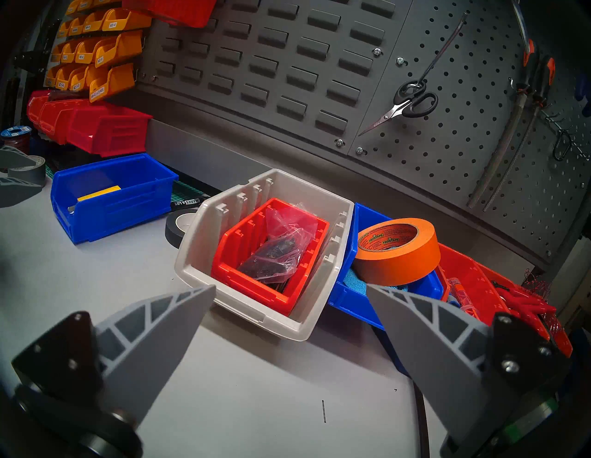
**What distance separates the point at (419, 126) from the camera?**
About 32.9 cm.

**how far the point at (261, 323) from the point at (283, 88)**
About 36.5 cm.

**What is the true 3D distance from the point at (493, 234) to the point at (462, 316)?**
About 41.7 cm.

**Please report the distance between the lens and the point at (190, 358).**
About 22.3 cm.

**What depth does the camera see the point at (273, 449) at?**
About 17.1 cm.

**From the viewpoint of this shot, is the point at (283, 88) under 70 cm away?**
Yep.

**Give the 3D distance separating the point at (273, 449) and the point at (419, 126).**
About 45.1 cm.

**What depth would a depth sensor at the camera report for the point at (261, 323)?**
About 21.2 cm.

